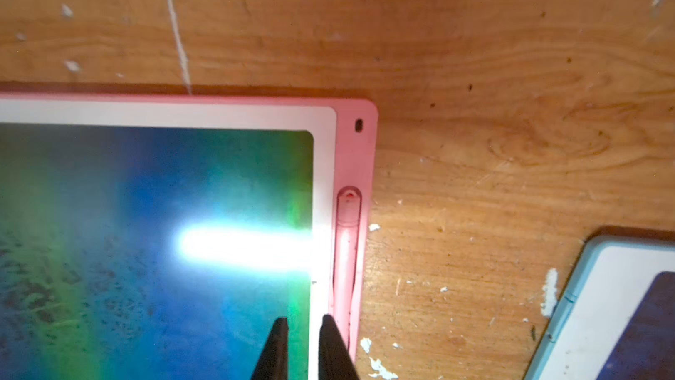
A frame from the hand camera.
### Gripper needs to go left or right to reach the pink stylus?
Should be right.

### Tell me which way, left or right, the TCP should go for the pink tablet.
My answer: left.

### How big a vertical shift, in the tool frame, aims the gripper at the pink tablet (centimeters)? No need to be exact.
1 cm up in the tool frame.

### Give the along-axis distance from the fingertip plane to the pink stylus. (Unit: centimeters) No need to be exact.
The pink stylus: 4 cm.

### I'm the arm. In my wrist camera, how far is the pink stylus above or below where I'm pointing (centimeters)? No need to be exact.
2 cm up.

